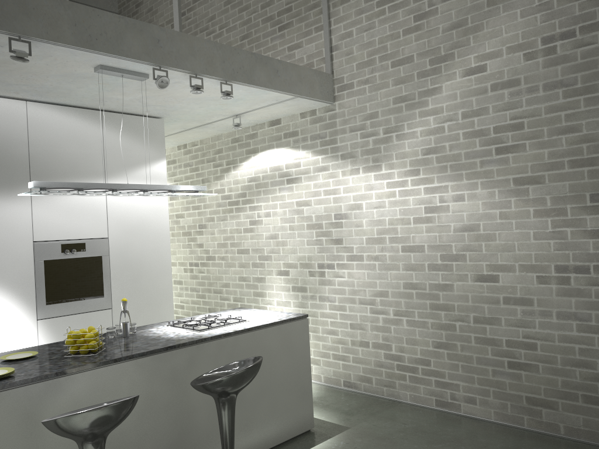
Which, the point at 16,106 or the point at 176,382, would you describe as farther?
the point at 16,106

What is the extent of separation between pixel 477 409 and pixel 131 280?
349cm

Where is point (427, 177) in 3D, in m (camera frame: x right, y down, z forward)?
(1.16, -0.43, 4.70)

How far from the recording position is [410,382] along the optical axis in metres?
4.89

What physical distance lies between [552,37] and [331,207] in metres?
2.54

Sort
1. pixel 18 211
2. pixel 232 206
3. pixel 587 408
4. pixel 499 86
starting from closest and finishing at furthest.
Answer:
pixel 587 408 → pixel 499 86 → pixel 18 211 → pixel 232 206

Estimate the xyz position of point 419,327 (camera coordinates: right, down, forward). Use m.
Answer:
(1.11, 0.96, 4.80)

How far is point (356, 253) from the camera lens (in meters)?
5.28

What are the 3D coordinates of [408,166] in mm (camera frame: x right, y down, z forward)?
(1016, -537, 4830)

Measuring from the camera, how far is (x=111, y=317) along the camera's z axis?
16.8ft

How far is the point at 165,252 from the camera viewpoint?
18.3 ft

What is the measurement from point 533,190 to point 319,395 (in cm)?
286

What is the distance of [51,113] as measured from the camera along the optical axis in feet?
15.7

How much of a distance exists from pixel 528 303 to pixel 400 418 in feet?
4.86

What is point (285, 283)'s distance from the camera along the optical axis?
6.00 m

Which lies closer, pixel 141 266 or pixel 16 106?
pixel 16 106

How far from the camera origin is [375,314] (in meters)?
5.14

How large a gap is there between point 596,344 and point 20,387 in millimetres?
3796

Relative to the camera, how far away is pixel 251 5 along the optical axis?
625 centimetres

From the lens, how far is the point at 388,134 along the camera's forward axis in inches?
196

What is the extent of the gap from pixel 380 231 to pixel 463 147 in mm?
1141

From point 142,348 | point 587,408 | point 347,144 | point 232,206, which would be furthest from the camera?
point 232,206

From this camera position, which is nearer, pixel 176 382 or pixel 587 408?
pixel 176 382
